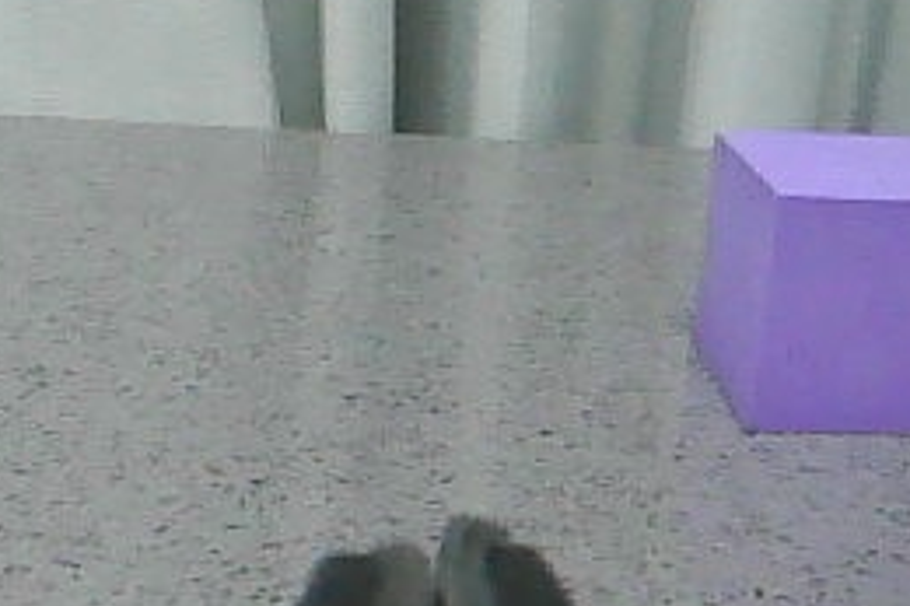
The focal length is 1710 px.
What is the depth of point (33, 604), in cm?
31.8
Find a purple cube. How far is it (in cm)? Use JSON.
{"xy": [862, 260], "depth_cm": 40.0}
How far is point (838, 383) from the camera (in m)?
0.410
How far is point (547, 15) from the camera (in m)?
0.670
